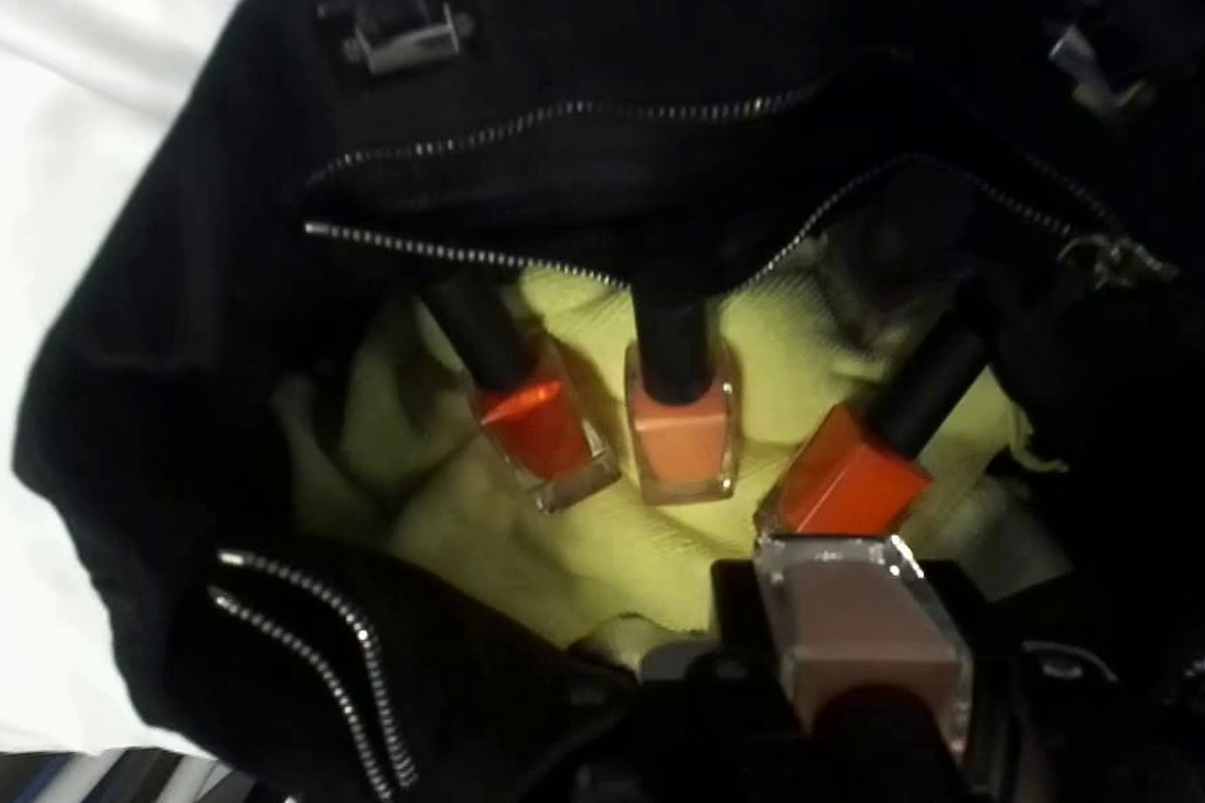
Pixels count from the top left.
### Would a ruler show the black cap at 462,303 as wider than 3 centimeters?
no

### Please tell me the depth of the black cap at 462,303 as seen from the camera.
roughly 23.2 centimeters

